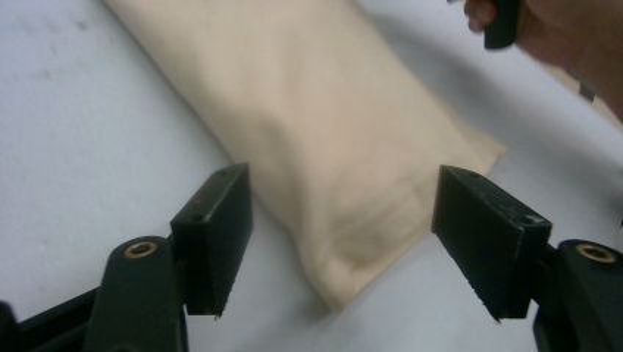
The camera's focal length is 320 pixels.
How far does the spot at (260, 18) lie from the point of view of this shot? (in m) No need to be exact. Tell me briefly. Somewhere near 0.19 m.
in the picture how much farther away the spot at (413, 52) is than the spot at (172, 47)
(in m) No need to be exact. Tell me briefly. 0.12 m, approximately.
between the spot at (445, 71) and the spot at (240, 132) which is further from camera
Tell me briefly. The spot at (445, 71) is the more distant one.
